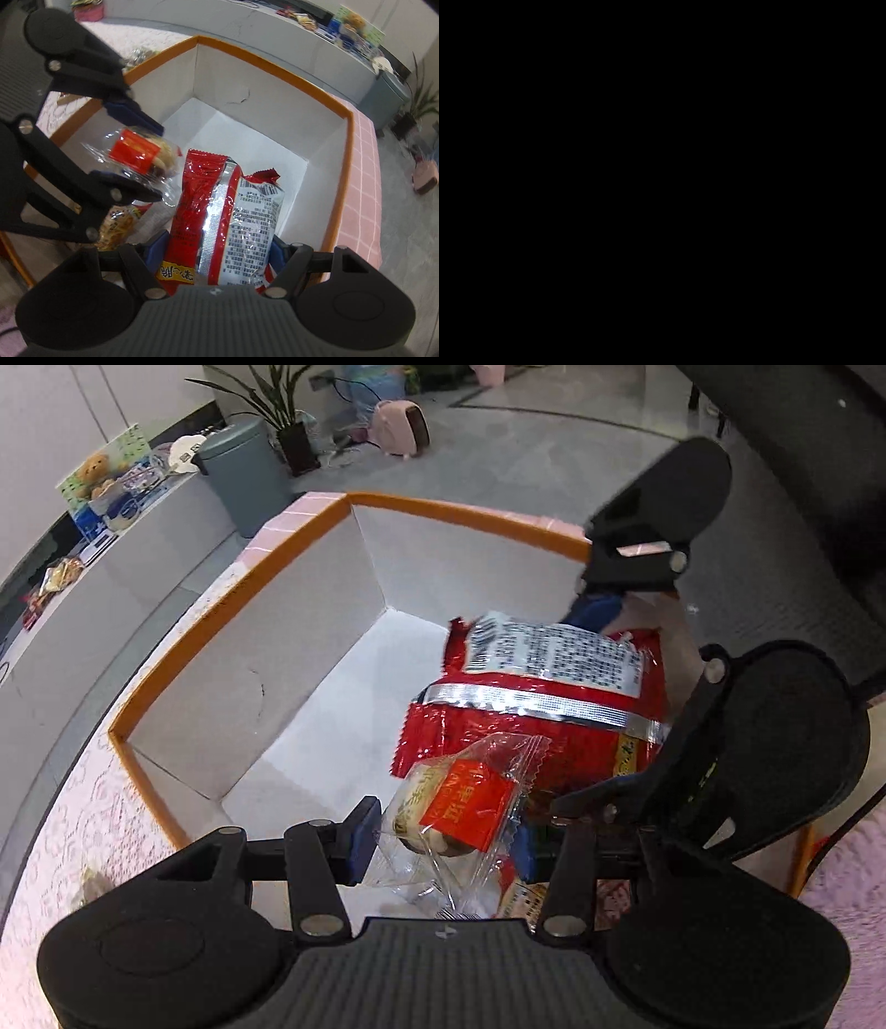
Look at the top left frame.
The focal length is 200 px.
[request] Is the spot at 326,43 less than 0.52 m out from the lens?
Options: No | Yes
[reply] No
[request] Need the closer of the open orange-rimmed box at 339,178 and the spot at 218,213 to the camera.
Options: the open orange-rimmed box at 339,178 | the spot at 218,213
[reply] the spot at 218,213
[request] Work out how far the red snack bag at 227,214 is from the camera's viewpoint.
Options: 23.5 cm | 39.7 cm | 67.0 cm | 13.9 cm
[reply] 13.9 cm
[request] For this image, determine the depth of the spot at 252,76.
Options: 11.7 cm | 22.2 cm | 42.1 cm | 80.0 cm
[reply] 22.2 cm
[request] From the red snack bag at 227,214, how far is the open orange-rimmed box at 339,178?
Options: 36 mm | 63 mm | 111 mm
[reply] 111 mm
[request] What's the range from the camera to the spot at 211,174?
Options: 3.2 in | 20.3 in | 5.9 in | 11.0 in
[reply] 5.9 in
